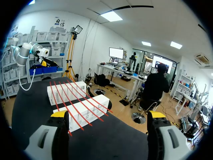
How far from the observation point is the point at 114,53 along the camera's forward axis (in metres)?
2.458

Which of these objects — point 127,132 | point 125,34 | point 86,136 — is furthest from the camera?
point 125,34

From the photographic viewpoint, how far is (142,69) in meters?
5.380

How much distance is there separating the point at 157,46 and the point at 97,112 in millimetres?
4840

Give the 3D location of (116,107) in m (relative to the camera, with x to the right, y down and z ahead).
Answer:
(0.197, 0.629, 1.621)

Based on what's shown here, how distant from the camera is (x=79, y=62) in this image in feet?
8.298

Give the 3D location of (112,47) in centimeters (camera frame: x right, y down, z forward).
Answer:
(25.4, -193.9, 366.5)

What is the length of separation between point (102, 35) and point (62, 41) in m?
2.126

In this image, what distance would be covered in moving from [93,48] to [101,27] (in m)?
1.170

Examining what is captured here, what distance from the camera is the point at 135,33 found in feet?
8.898

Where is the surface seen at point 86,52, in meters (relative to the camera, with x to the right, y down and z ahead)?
(-0.892, -1.186, 2.598)

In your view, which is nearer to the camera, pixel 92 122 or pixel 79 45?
pixel 92 122

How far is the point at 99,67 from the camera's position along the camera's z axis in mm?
3317

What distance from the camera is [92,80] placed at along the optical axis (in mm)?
2894

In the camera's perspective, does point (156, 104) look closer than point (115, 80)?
Yes

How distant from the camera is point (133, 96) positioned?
1908 millimetres

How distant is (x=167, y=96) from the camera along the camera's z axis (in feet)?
9.120

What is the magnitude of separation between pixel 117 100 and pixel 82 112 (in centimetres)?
174.2

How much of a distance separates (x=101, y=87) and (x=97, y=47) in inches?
71.97

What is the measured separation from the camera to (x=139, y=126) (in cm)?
112.6

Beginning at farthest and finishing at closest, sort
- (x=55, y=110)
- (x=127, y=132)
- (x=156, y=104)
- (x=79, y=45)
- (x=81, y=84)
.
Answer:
(x=79, y=45) > (x=156, y=104) > (x=81, y=84) > (x=127, y=132) > (x=55, y=110)

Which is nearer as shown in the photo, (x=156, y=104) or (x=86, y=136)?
(x=86, y=136)

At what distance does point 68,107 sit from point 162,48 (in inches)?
203.09
